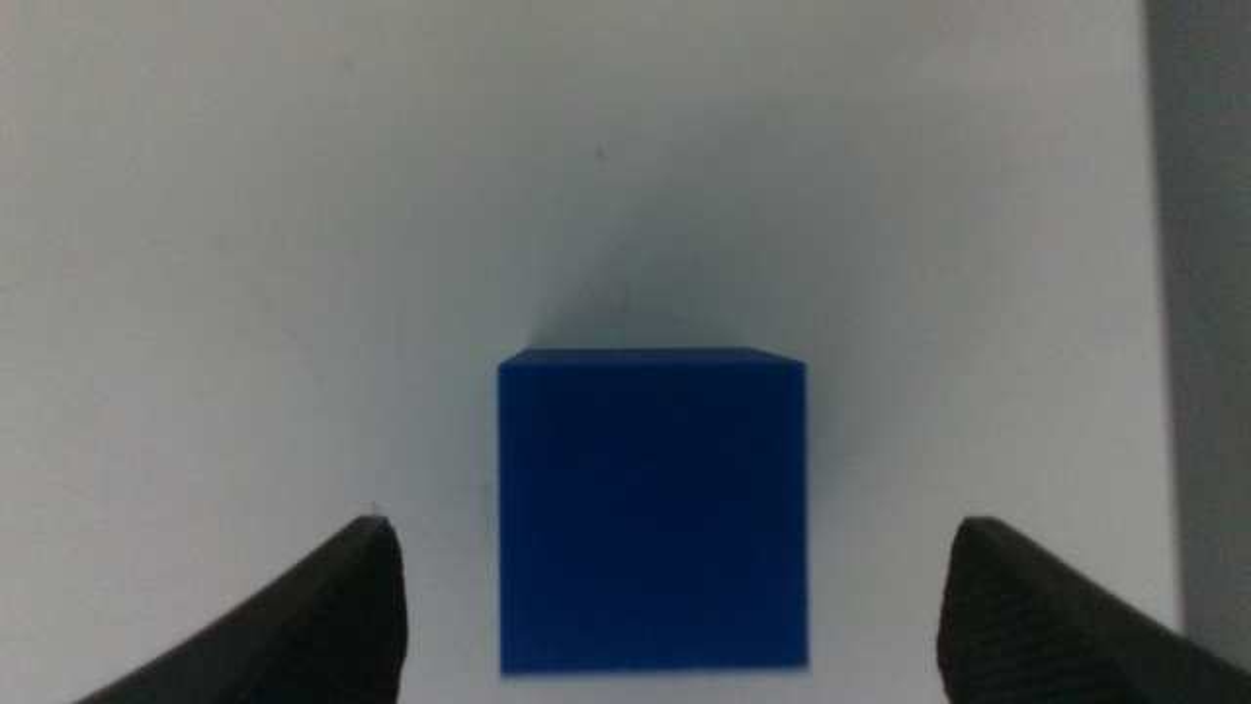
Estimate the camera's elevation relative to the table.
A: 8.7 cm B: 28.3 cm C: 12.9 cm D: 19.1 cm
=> D: 19.1 cm
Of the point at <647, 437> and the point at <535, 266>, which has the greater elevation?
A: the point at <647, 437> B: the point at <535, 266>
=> A: the point at <647, 437>
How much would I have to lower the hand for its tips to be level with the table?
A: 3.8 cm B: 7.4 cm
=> B: 7.4 cm
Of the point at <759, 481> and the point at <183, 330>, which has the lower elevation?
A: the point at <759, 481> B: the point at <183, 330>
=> B: the point at <183, 330>
